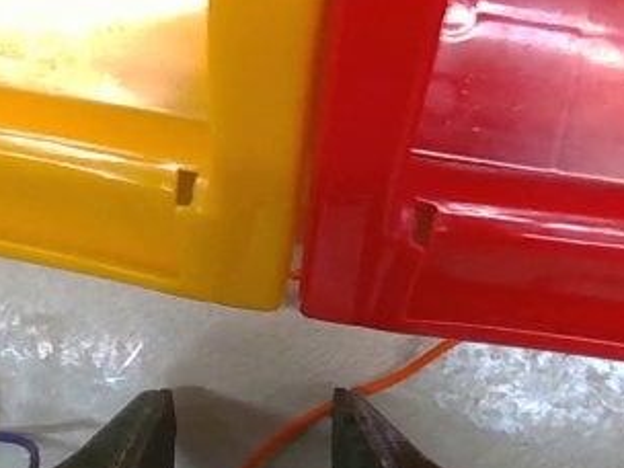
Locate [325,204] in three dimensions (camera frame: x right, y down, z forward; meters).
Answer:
(0.001, -0.003, 0.094)

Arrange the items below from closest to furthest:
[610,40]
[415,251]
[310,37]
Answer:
[310,37] < [415,251] < [610,40]

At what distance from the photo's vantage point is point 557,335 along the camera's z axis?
11.2 centimetres

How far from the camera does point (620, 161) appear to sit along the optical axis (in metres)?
0.142

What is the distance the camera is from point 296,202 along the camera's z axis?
0.315ft

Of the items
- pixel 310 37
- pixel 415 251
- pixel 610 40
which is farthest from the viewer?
pixel 610 40

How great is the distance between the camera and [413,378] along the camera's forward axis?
0.488ft

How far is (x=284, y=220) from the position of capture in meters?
0.098

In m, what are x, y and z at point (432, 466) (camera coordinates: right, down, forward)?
(0.016, 0.031, 0.105)

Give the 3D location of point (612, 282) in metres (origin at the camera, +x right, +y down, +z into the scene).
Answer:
(0.038, 0.006, 0.104)

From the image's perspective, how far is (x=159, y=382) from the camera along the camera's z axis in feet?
0.494

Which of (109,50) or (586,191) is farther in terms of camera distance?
(109,50)

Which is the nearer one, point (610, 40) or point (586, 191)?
point (586, 191)

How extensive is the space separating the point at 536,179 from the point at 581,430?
60 mm

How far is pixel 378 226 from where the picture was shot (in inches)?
3.81

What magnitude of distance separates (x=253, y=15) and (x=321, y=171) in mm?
22

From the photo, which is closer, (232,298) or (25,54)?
(232,298)

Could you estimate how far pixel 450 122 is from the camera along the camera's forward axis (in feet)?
0.464

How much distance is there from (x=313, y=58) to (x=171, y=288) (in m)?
0.050

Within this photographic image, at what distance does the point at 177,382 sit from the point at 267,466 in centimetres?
2.4

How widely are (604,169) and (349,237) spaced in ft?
0.207

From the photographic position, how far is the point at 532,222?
0.101m

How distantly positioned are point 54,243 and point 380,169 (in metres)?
0.052
